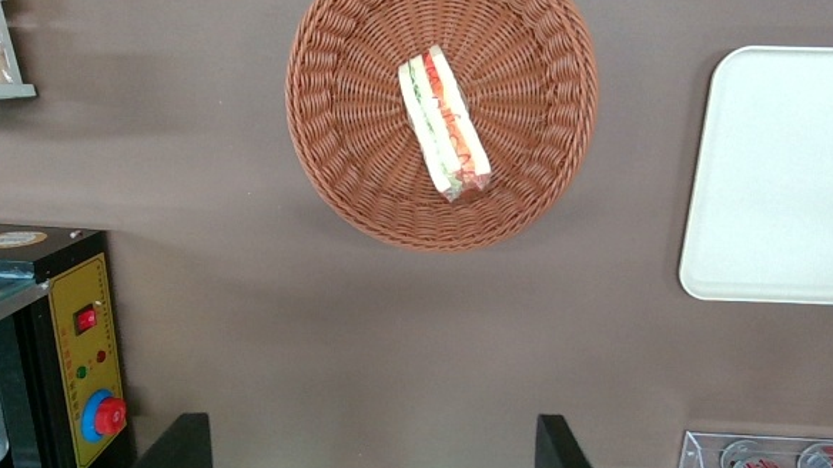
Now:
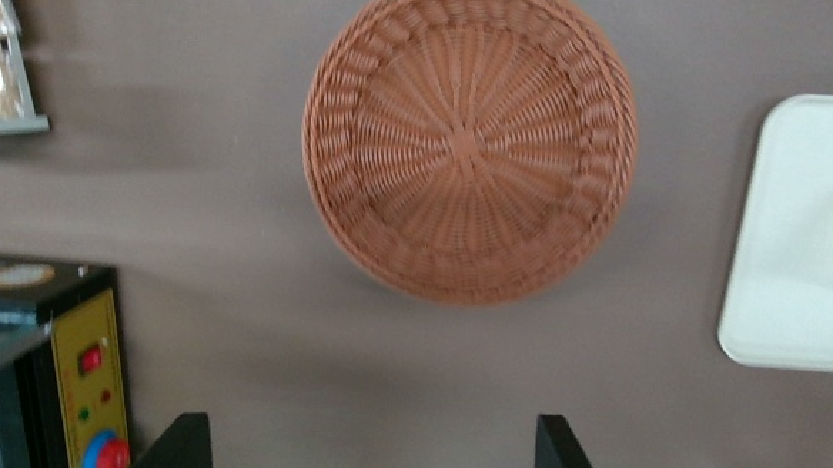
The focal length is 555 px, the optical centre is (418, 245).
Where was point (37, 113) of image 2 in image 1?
[24, 80]
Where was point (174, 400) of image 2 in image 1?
[167, 359]
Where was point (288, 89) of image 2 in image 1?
[270, 51]
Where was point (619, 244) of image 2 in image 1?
[586, 192]
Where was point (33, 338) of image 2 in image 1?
[31, 292]
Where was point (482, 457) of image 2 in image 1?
[465, 401]
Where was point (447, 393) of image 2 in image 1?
[429, 341]
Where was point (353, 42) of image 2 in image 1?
[330, 3]
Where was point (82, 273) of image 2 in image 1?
[74, 236]
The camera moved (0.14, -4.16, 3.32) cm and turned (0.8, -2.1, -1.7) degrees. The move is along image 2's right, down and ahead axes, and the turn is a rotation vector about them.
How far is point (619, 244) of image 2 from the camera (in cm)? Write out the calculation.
Match in image 1: (586, 192)
Lens distortion: small
With the camera's turn undone = (586, 192) rotated by (-0.8, 2.1, 1.7) degrees = (610, 205)
Parallax in y = 205 - 244 = -39 px
Pixels from centre = 205 - 245 = -40 px
Depth = (focal length × move down - pixels from centre × move ahead) / parallax = (555 × (-4.16) - (-40) × 3.32) / (-39) = (-2308.8 - (-132.8)) / (-39) = -2176 / (-39) = 55.8 cm
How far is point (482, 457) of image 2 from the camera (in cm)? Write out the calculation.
Match in image 1: (465, 401)
Lens distortion: small
With the camera's turn undone = (465, 401) rotated by (-0.8, 2.1, 1.7) degrees = (481, 412)
Parallax in y = 412 - 457 = -45 px
Pixels from centre = 412 - 245 = 167 px
Depth = (focal length × move down - pixels from centre × move ahead) / parallax = (555 × (-4.16) - 167 × 3.32) / (-45) = (-2308.8 - 554.44) / (-45) = -2863.24 / (-45) = 63.6 cm
